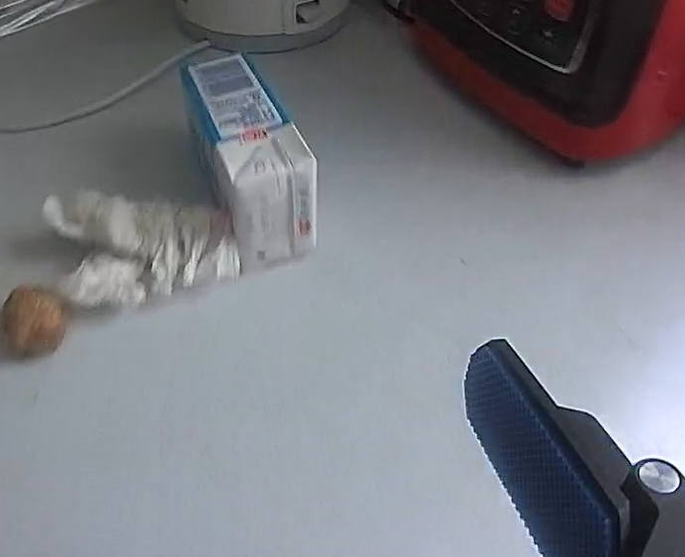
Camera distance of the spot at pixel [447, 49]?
40.2 cm

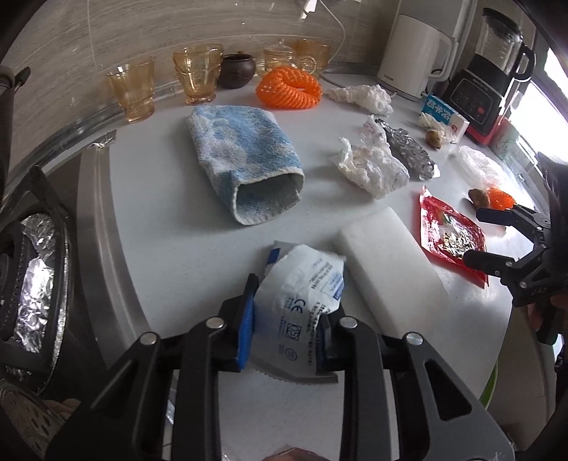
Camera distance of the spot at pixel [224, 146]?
19.3 cm

